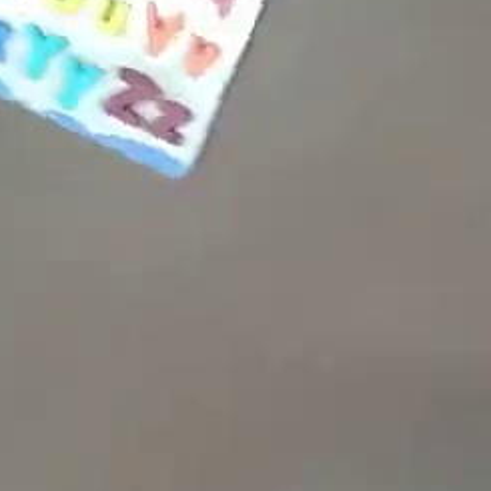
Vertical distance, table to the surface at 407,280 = 0 mm
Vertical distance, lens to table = 512 mm
